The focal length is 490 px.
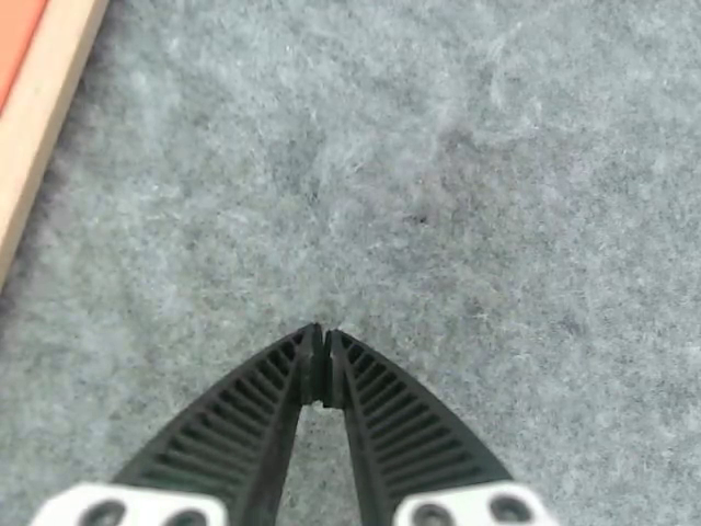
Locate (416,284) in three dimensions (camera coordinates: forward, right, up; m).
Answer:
(0.152, 0.017, -0.006)

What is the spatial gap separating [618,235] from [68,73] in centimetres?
17.4

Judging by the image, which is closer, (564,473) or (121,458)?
(121,458)

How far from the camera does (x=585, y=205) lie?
17.2cm

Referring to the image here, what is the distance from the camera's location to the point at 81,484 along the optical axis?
0.403ft

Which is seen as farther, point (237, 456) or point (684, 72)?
point (684, 72)

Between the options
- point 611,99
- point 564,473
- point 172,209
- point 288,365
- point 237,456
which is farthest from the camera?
point 611,99

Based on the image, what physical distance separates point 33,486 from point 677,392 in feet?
0.651

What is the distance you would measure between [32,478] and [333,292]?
88mm

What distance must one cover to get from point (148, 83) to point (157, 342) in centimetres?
7.1

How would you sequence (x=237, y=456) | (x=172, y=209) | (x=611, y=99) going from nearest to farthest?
(x=237, y=456) < (x=172, y=209) < (x=611, y=99)

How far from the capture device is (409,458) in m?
0.085

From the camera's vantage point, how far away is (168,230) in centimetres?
13.4

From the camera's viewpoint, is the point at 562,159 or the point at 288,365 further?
the point at 562,159

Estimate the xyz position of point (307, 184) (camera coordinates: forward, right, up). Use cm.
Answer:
(14.6, -1.6, 2.3)

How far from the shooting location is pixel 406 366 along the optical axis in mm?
149

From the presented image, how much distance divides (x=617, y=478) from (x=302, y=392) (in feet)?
0.383

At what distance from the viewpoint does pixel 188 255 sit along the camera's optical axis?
0.443 feet

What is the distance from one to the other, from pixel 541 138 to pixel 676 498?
0.432 feet

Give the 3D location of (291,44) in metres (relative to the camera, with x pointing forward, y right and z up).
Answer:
(0.150, -0.021, 0.066)

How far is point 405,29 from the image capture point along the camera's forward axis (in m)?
0.161

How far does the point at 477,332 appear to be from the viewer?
156 millimetres

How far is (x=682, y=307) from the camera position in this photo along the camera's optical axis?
0.584 feet
